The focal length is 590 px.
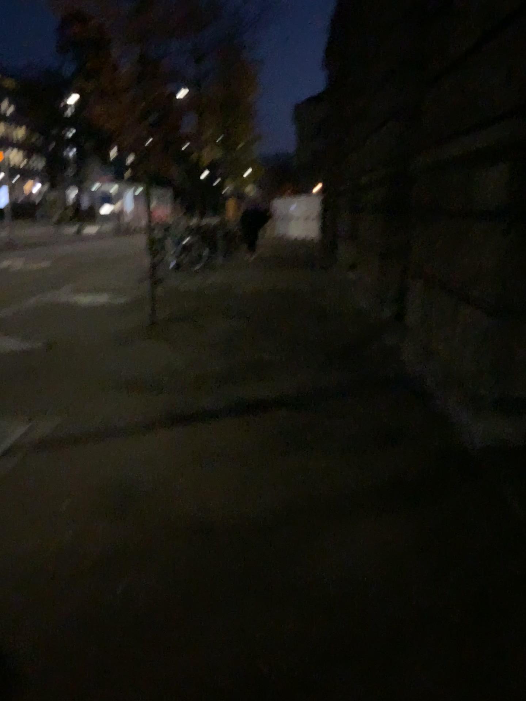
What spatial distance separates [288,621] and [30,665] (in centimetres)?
79

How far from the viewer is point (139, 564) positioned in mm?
2217

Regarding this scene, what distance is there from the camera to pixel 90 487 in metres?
2.83

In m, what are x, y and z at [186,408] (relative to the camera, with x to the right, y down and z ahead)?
(-0.51, 0.44, 3.97)

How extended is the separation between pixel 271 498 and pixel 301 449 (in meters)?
0.62

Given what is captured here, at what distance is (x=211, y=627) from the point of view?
74.3 inches

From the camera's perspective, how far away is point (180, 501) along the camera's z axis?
2.70m

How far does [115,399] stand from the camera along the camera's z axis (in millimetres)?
4133

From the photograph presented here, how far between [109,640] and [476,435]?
2384 mm

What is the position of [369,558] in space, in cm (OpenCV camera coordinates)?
(42, 84, 228)

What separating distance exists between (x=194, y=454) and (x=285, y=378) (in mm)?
1584

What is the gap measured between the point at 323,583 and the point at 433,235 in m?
3.14

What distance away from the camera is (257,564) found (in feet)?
7.32

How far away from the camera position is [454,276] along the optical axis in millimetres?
3900

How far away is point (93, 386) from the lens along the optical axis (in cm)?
445

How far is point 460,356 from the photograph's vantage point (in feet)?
12.2

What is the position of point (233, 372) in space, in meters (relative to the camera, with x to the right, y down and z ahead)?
(-0.24, 0.24, 4.80)
